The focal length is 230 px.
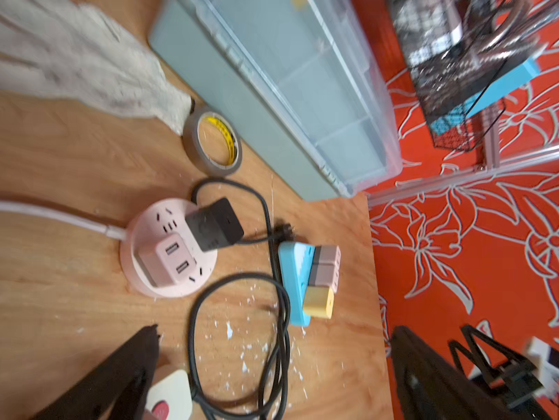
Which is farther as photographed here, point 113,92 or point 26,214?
point 113,92

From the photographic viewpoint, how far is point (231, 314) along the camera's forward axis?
1.058 ft

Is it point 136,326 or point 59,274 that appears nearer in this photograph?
point 59,274

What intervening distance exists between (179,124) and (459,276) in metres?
0.860

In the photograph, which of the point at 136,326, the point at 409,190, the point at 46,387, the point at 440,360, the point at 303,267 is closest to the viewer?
the point at 440,360

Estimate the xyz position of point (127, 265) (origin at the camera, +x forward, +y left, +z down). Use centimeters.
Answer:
(22.1, 14.7, 4.9)

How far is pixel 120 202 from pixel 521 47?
21.45 inches

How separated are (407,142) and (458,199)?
264mm

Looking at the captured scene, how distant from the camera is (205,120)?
35.6 cm

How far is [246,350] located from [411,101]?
662 millimetres

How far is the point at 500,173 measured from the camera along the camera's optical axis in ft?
2.438

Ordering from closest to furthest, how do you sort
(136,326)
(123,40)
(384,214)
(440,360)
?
(440,360) < (136,326) < (123,40) < (384,214)

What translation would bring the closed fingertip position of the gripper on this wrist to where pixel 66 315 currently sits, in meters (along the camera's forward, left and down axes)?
(0.096, 0.176, 0.034)

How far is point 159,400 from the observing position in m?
0.209

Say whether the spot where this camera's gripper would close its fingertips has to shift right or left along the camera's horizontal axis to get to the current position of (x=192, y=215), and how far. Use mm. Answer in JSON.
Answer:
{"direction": "left", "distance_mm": 94}

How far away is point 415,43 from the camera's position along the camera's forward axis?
324 millimetres

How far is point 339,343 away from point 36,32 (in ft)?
2.112

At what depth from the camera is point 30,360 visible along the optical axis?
17.2 centimetres

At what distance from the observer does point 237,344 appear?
320mm

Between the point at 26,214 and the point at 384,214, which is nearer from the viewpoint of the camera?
the point at 26,214

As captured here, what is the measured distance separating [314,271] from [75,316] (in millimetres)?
336

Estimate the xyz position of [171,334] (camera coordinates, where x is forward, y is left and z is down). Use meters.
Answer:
(0.256, 0.119, 0.127)

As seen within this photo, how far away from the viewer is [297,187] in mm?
492

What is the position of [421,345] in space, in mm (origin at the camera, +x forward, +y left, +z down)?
(84, -49, 44)

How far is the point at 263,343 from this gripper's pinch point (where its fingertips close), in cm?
29.7

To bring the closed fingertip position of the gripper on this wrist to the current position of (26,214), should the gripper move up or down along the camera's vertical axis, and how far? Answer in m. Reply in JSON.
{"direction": "up", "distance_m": 0.044}

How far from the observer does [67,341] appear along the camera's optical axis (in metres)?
0.190
